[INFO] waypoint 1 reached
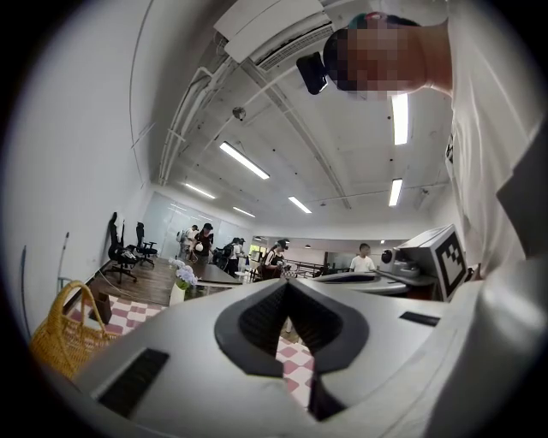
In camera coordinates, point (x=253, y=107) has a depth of 1.9m.
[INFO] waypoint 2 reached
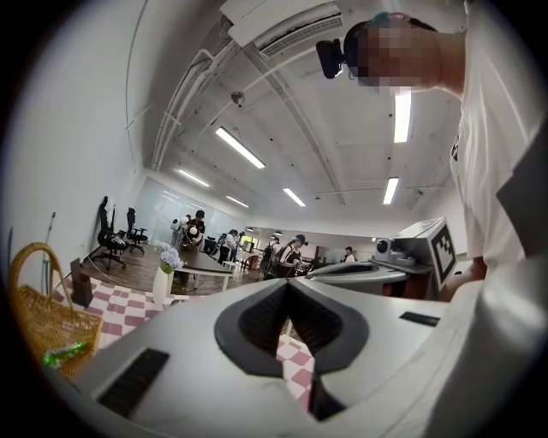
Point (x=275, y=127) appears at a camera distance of 2.4m.
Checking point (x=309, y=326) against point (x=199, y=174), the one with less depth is point (x=309, y=326).
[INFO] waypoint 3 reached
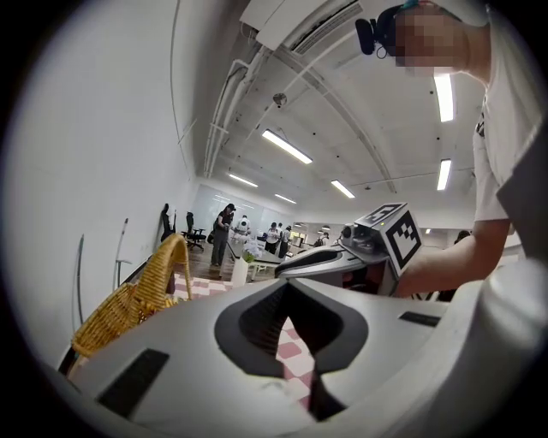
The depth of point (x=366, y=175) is 3.6m.
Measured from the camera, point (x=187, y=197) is 3.8m away.
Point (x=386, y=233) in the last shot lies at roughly 0.1m from the camera.
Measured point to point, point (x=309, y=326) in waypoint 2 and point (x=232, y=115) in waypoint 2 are 3.2m apart.
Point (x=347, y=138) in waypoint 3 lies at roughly 2.5m from the camera.
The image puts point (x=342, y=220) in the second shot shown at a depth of 4.5m.
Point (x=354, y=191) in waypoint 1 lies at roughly 3.6m from the camera.
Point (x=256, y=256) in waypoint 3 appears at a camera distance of 0.7m.
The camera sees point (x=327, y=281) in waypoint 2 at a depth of 0.1m.
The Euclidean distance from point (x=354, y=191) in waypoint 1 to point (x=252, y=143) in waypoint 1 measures 3.2m.
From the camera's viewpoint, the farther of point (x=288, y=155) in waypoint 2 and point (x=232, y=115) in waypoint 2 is point (x=288, y=155) in waypoint 2.
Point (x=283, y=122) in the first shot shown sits 2.1m from the camera.
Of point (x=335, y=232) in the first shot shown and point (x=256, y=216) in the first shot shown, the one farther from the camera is point (x=256, y=216) in the first shot shown.
